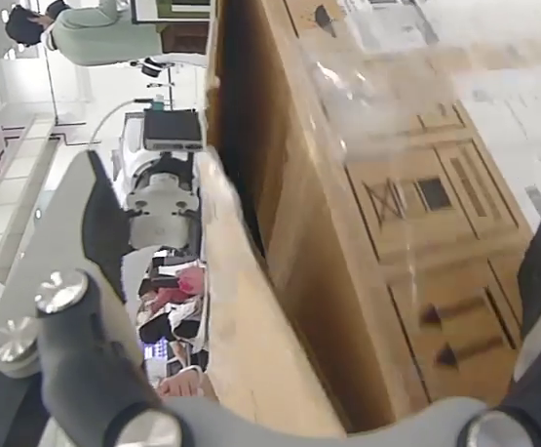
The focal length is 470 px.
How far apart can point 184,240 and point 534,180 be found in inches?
14.97

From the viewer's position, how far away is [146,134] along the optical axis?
426mm

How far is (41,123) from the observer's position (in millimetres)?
6557

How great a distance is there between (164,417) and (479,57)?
0.157 meters

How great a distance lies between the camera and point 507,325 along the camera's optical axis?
12.5 cm

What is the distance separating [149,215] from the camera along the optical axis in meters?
0.471

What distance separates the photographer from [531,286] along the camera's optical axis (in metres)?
0.092

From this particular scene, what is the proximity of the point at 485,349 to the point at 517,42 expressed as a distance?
12.2cm

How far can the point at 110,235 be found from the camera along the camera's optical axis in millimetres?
108

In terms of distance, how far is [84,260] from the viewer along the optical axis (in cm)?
9.6

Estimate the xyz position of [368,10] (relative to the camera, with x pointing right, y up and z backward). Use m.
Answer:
(0.036, 0.081, -0.166)

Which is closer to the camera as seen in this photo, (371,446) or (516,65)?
(371,446)

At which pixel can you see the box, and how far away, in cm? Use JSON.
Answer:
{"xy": [421, 101], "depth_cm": 15.1}

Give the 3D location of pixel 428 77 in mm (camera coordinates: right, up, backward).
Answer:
(55, 51, -155)

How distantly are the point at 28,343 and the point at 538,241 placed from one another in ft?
0.320

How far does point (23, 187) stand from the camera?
6.302m
